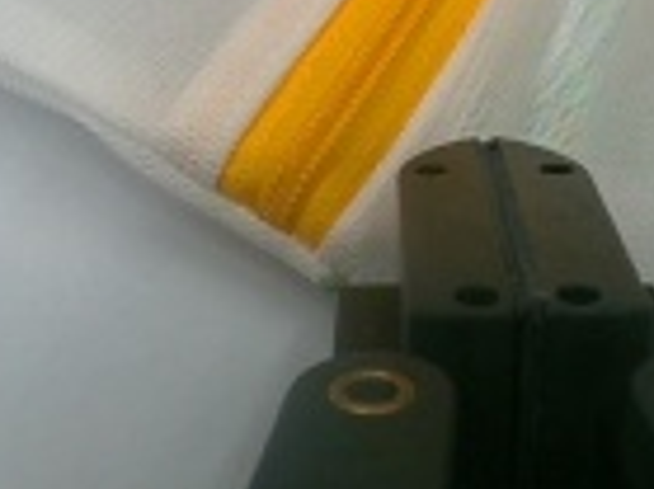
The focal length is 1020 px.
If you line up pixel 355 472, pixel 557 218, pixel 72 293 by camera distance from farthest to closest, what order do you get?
pixel 72 293, pixel 557 218, pixel 355 472

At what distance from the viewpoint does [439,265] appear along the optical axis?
0.085 m

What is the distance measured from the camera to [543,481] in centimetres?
8.1

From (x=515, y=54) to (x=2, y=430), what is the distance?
7.2 cm

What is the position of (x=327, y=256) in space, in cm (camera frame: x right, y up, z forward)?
(0.0, -0.1, 11.0)

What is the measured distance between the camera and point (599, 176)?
103 mm

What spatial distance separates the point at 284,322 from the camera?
11.3 cm

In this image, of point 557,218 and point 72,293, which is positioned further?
point 72,293

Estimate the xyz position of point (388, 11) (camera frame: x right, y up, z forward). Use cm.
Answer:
(0.7, 2.7, 12.0)

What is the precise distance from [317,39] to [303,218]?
0.072 feet

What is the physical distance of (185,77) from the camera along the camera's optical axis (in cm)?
11.8

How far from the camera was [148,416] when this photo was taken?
109mm

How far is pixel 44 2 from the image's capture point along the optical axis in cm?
12.5

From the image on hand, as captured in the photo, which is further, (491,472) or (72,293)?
(72,293)

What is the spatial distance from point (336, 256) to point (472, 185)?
0.018 m

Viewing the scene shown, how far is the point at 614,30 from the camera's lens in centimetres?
12.3

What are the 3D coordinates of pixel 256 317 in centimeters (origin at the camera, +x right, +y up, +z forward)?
(-0.7, -0.8, 11.3)

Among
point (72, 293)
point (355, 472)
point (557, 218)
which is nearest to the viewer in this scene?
point (355, 472)

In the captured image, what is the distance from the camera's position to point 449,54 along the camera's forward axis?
0.120 metres

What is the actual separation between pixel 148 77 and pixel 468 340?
5.6 cm
